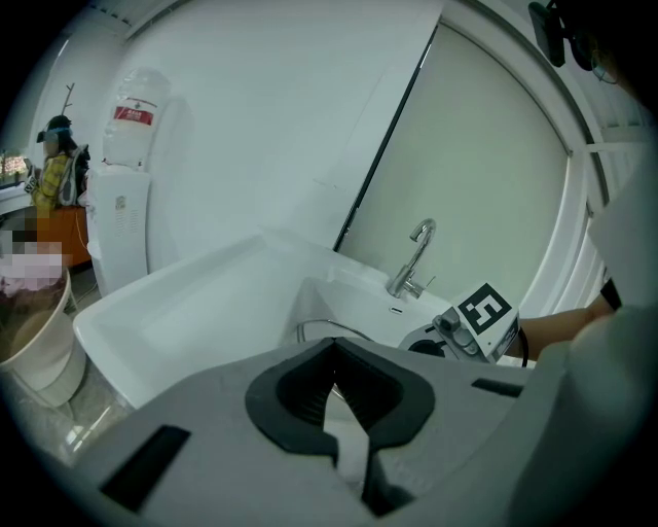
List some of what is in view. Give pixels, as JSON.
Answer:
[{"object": "water dispenser", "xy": [126, 184]}]

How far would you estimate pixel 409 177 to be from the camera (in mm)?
575

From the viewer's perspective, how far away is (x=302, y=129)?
41.0cm

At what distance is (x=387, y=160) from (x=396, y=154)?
0.162ft

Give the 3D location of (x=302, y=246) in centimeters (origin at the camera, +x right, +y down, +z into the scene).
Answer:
(-9.2, -5.3, 50.2)

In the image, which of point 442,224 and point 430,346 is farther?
point 442,224

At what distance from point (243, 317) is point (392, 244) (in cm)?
62.7

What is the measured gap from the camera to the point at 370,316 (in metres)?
0.460

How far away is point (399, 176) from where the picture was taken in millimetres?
577

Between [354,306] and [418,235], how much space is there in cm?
26.7

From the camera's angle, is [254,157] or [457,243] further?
[457,243]

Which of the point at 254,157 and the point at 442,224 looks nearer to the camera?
the point at 254,157

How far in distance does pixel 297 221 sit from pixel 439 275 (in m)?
0.711

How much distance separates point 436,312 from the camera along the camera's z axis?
50.8 centimetres

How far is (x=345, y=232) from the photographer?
0.649 m

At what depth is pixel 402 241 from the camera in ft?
2.138

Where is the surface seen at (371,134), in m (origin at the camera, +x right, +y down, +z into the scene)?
(0.130, -0.407, 0.402)

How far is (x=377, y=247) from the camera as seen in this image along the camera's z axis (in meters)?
0.665
